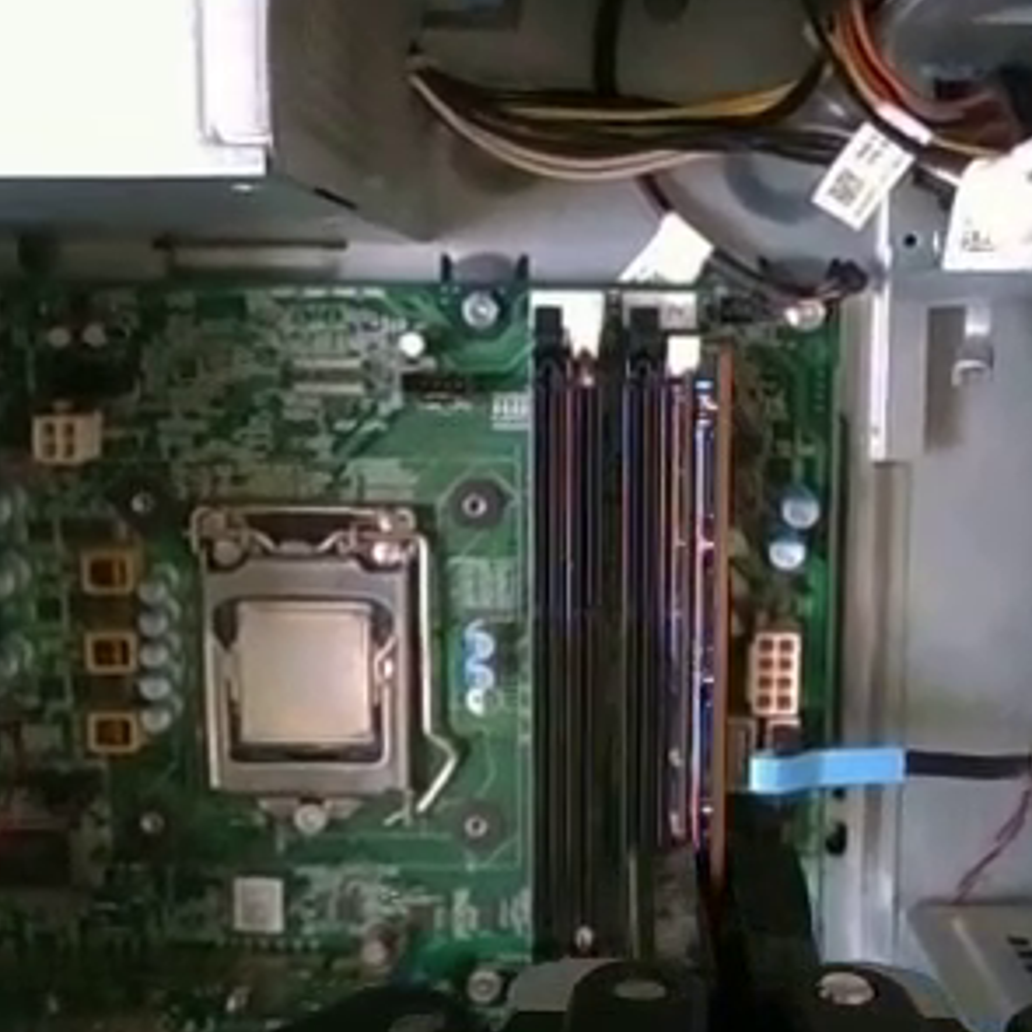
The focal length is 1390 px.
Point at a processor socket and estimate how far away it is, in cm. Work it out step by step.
Position in the image: (316, 596)
Endpoints: (311, 509), (311, 795)
Apparent size = 795 − 509 = 286 px
Actual size ≈ 6.6 cm
Depth = focal length × actual size ÷ apparent size = 1390 × 6.6 ÷ 286 = 32.1 cm
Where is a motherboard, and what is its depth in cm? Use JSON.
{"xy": [264, 648], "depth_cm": 30.9}
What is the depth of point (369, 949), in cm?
32.1
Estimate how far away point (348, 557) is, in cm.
30.8
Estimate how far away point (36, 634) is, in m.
0.314
